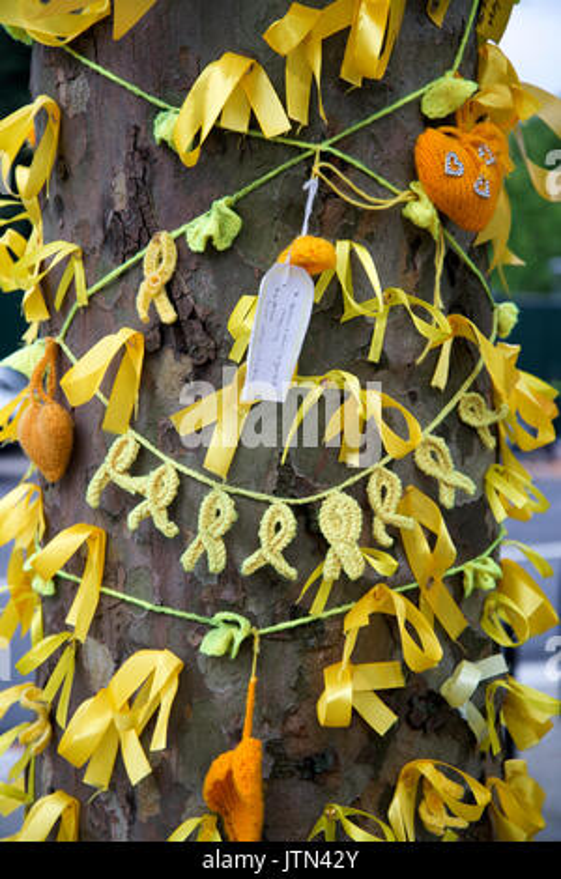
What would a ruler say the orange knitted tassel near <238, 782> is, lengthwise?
0.15 m
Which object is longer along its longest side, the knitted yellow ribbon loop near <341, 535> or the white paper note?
The white paper note
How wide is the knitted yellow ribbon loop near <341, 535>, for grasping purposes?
0.03 m
